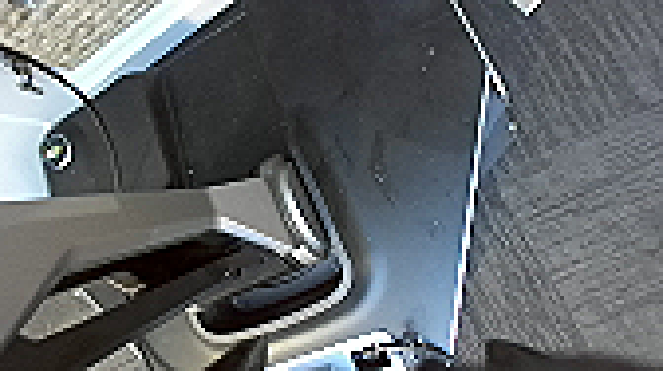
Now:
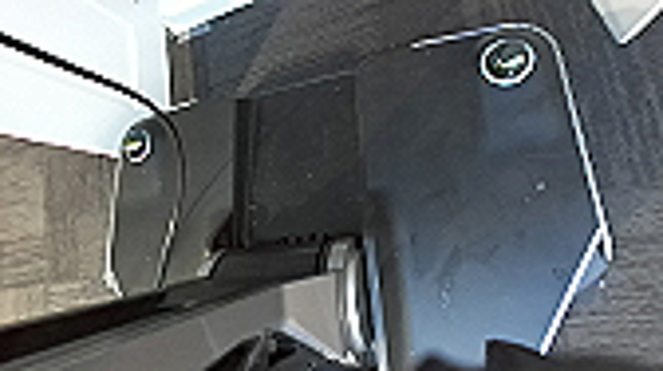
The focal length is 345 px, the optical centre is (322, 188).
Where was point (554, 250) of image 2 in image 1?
[458, 103]
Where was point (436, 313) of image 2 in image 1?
[376, 197]
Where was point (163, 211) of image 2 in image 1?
hidden
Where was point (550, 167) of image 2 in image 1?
[434, 32]
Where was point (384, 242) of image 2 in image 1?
[314, 152]
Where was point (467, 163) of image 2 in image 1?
[365, 55]
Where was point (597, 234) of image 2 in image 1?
[488, 75]
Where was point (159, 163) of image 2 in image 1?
[85, 161]
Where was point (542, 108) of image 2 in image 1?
out of view
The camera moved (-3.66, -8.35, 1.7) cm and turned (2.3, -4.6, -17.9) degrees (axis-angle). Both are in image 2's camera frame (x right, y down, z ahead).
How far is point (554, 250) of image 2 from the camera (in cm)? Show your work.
In image 1: (458, 103)
Lens distortion: small
Without the rotation = (458, 103) rotated by (-2.3, 4.6, 17.9) degrees = (508, 166)
Disparity in y = 166 - 250 = -84 px
Pixels from centre = 166 - 188 = -22 px
Depth = (focal length * move down - pixels from centre * move ahead) / disparity = (345 * (-8.35) - (-22) * 1.7) / (-84) = (-2880.75 - (-37.4)) / (-84) = -2843.35 / (-84) = 33.8 cm
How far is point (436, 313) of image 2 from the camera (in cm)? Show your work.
In image 1: (376, 197)
Lens distortion: small
Without the rotation = (376, 197) rotated by (-2.3, 4.6, 17.9) degrees = (397, 232)
Disparity in y = 232 - 313 = -81 px
Pixels from centre = 232 - 188 = 44 px
Depth = (focal length * move down - pixels from centre * move ahead) / disparity = (345 * (-8.35) - 44 * 1.7) / (-81) = (-2880.75 - 74.8) / (-81) = -2955.55 / (-81) = 36.5 cm
